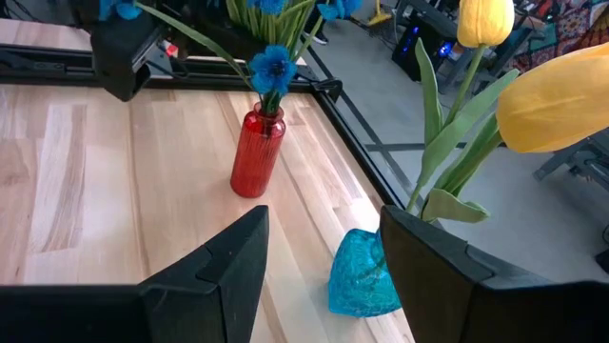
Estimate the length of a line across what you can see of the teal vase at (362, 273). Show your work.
Physical size ≈ 8.8 cm
Endpoints: (360, 229), (365, 317)
Size in the image = √((365 - 360)² + (317 - 229)²) = 88 px
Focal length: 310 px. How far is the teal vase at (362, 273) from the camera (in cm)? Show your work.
Distance = focal length × physical size / size in the image = 310 × 8.8 / 88 = 31.0 cm
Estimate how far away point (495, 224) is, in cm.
191.2
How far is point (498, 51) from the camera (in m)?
3.090
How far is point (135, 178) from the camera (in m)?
0.390
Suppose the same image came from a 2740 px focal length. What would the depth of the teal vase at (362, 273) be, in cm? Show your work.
Distance = focal length × physical size / size in the image = 2740 × 8.8 / 88 = 274.0 cm
